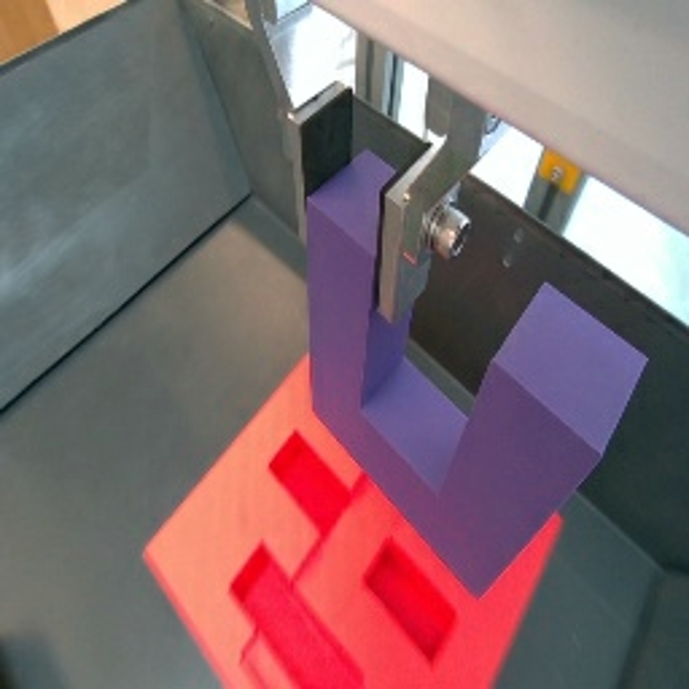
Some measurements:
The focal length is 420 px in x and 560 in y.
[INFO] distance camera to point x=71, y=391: 43.3 cm.
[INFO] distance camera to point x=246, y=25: 46.1 cm.
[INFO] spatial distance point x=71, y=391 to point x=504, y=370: 45.6 cm.
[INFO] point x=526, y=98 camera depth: 6.6 cm.
